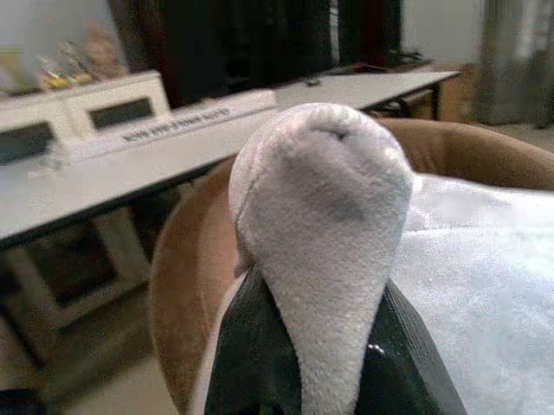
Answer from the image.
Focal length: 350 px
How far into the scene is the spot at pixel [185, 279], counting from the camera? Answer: about 55.5 cm
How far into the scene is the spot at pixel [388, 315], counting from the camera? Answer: about 6.4 cm
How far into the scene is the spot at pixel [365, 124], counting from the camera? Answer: about 6.1 cm
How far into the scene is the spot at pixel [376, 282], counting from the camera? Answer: about 6.1 cm
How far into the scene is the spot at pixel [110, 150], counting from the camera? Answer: about 104.7 cm
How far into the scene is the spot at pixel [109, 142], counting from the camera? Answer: about 104.6 cm
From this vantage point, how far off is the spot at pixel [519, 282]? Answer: about 10.5 cm
